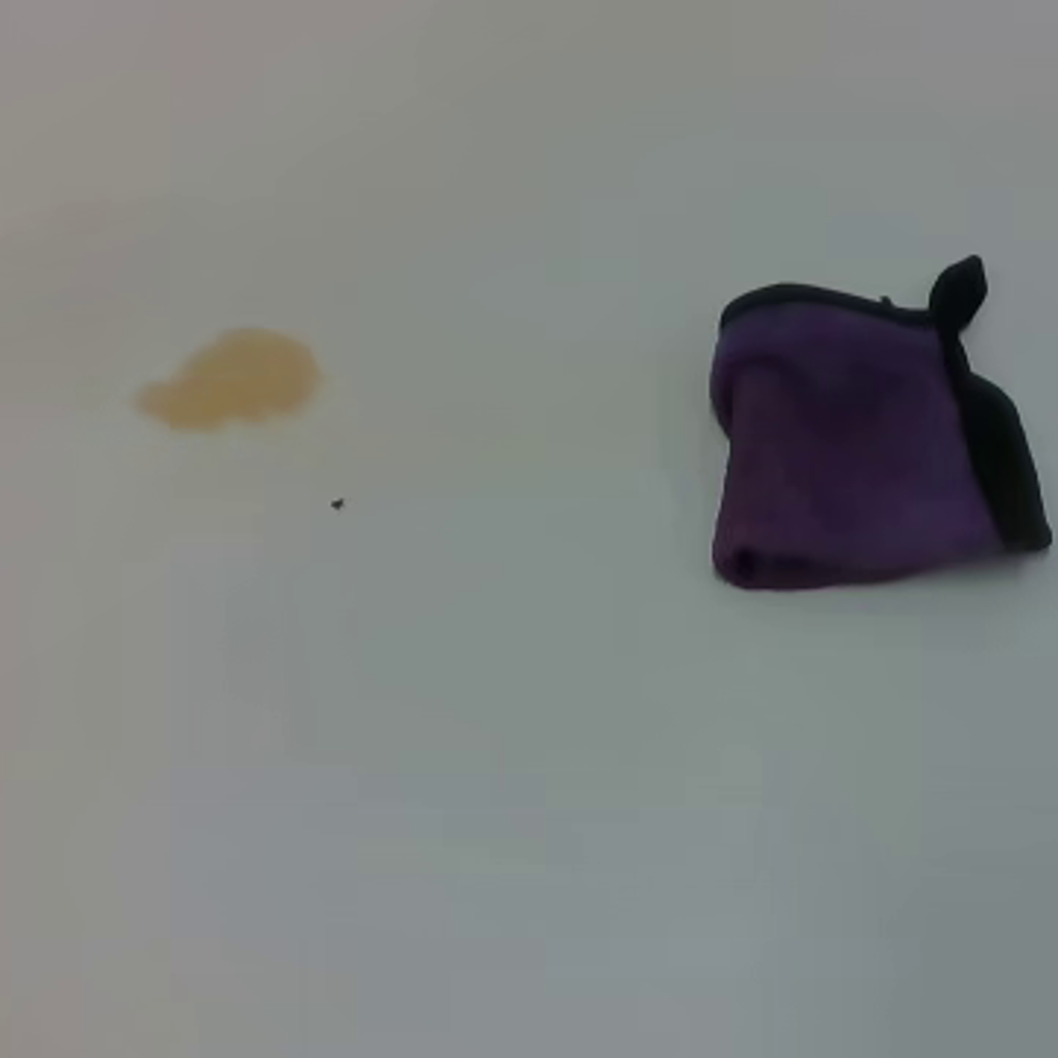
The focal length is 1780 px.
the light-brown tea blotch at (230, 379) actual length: 6.1 centimetres
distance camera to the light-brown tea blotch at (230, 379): 63.0 centimetres
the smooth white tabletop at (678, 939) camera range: 51.9 centimetres
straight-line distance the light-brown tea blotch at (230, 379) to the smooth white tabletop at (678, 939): 26.8 centimetres
